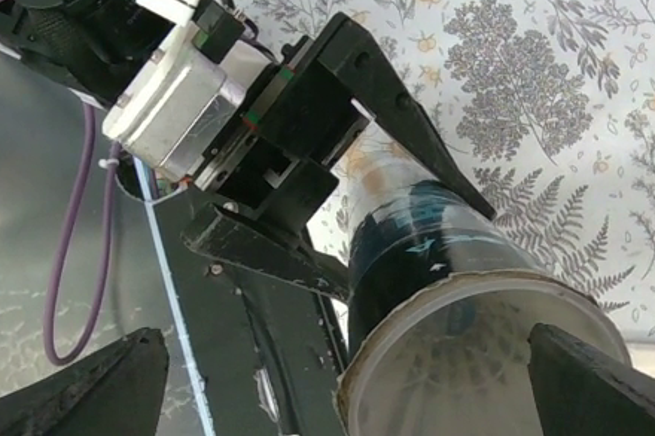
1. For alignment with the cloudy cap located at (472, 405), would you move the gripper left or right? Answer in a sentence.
I'm going with right.
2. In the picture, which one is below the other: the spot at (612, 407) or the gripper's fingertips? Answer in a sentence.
In the picture, the spot at (612, 407) is below the gripper's fingertips.
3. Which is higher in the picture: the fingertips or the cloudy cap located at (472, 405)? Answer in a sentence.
The fingertips are higher in the picture.
